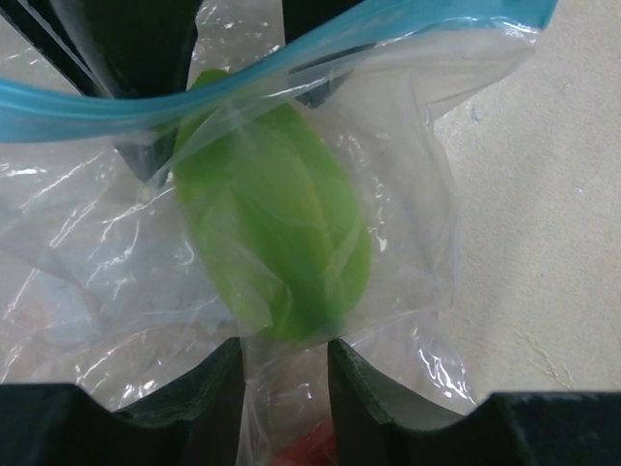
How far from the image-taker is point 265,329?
0.14m

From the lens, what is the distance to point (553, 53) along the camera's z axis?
0.19 meters

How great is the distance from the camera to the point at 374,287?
184mm

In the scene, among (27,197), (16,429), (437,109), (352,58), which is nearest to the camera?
(16,429)

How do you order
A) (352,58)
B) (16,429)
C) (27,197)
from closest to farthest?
1. (16,429)
2. (352,58)
3. (27,197)

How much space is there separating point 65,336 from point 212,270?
78 mm

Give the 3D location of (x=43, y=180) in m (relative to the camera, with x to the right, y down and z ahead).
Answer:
(-0.105, -0.021, 0.160)

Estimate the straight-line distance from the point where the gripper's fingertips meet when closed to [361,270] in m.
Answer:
0.04

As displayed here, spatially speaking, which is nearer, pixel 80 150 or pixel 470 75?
pixel 80 150

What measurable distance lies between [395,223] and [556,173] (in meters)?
0.08

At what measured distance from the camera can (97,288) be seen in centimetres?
16.4

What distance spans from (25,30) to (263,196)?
70 millimetres

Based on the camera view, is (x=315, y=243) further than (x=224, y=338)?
No

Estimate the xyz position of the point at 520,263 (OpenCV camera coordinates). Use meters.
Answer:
(0.094, 0.014, 0.191)

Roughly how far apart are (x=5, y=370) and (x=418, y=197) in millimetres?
183

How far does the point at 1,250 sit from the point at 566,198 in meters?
0.24

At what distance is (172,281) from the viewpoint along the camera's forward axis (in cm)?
16.7

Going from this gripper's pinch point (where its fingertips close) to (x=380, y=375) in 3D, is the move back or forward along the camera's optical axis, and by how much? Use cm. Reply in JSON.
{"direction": "back", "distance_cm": 4.3}

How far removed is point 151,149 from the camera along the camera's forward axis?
111 millimetres

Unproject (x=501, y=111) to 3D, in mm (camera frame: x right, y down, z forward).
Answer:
(83, -53, 186)

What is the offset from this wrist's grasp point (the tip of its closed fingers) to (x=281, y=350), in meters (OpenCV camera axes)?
(-0.003, 0.011, 0.029)

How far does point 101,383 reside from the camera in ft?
0.55

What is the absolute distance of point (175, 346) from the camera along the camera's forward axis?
17.1 centimetres

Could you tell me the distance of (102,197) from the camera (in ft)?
0.54

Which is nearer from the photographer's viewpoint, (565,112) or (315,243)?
(315,243)

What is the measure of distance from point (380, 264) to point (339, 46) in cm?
9.5

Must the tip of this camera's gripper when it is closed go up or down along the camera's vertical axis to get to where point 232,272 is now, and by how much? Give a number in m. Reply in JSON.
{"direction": "up", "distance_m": 0.025}
